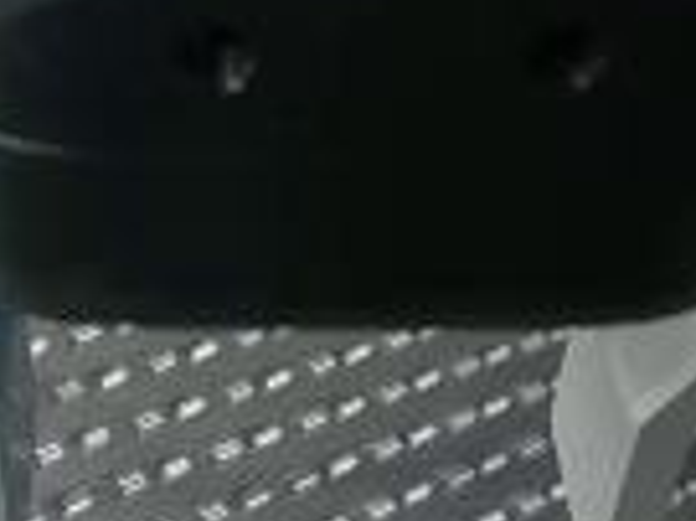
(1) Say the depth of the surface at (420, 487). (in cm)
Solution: It's roughly 38.2 cm from the lens.
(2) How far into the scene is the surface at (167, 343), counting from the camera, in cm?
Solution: About 37.9 cm from the camera.
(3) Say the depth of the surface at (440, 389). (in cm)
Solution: Around 41.0 cm.
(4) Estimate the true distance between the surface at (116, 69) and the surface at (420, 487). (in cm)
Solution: ~30.7 cm
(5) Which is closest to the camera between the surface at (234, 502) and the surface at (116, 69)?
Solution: I'd say the surface at (116, 69).
